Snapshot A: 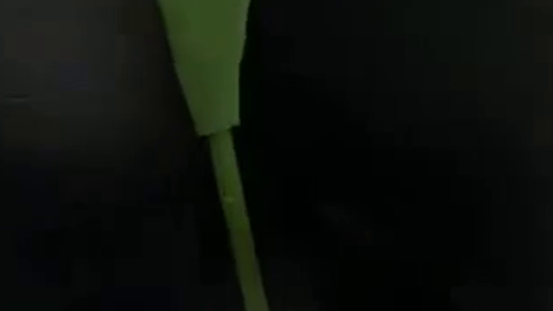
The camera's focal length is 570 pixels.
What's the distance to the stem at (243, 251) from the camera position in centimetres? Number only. 10.9
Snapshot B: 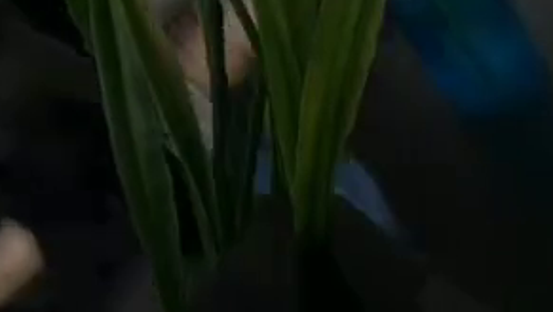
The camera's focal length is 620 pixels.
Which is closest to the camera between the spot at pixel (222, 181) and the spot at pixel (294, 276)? spot at pixel (294, 276)
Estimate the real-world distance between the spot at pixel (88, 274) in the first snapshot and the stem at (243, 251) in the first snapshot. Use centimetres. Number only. 3.1
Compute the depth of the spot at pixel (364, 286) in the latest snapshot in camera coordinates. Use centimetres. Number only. 7.4
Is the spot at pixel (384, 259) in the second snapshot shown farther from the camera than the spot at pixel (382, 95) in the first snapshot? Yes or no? No.
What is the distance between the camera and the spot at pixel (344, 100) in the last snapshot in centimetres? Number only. 9.4
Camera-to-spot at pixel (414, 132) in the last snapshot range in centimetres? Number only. 40.5
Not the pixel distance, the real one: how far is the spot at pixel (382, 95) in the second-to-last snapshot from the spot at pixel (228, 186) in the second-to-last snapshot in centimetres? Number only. 3.4
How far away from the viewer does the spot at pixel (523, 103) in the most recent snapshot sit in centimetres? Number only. 37.2
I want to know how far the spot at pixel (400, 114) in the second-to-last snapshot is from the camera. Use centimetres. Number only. 11.2
